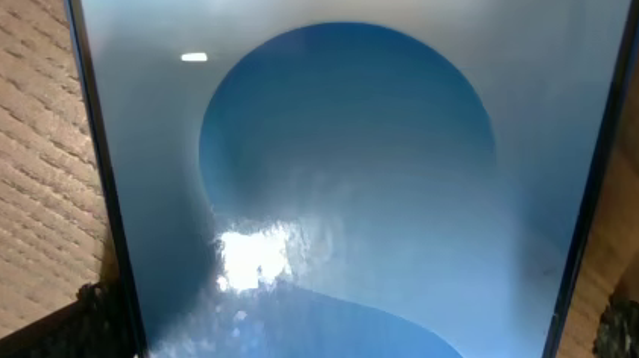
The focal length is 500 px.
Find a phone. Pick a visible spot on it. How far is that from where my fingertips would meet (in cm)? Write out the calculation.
Where the fingertips would meet: pixel (360, 324), depth: about 9.5 cm
Phone: pixel (355, 34), depth: about 6.9 cm
Ahead = object depth - fingertip depth = 6.9 - 9.5 = -2.6 cm
Right of the fingertips: about 0.0 cm
Down from the fingertips: about -5.0 cm
Distance = sqrt(ahead^2 + right^2 + down^2) = sqrt((-2.6)^2 + 0.0^2 + (-5.0)^2) = 5.6 cm
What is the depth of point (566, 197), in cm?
8.1
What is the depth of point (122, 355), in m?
0.098
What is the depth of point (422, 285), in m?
0.086
